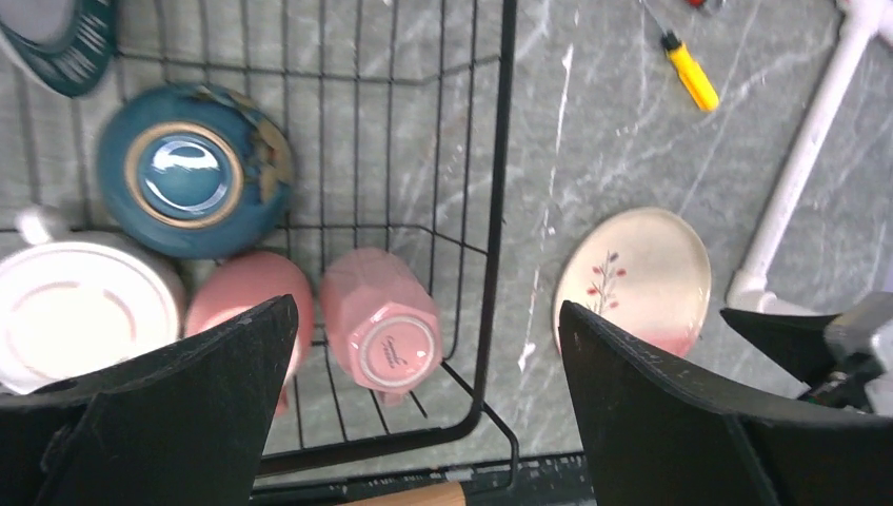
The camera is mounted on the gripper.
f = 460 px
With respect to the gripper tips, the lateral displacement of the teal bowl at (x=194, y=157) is 0.14 meters left.
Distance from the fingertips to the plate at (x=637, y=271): 0.41 meters.
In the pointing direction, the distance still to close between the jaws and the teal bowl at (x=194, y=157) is 0.13 meters.
